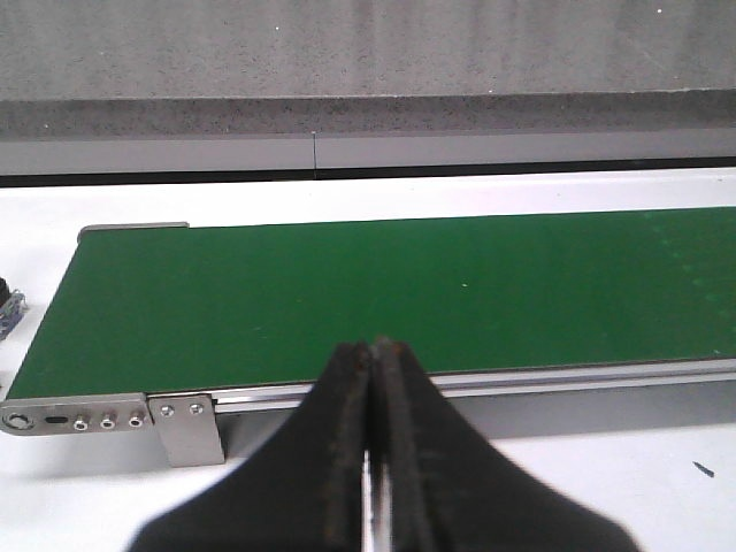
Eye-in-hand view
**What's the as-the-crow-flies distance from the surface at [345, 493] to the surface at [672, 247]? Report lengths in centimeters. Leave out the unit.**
42.0

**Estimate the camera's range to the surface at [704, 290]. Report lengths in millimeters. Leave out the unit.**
384

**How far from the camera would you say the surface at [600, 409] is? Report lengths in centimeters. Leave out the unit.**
39.1

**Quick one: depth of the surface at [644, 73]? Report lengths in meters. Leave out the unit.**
0.602

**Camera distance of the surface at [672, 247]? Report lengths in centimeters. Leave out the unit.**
41.8

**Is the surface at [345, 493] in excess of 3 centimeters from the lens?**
Yep

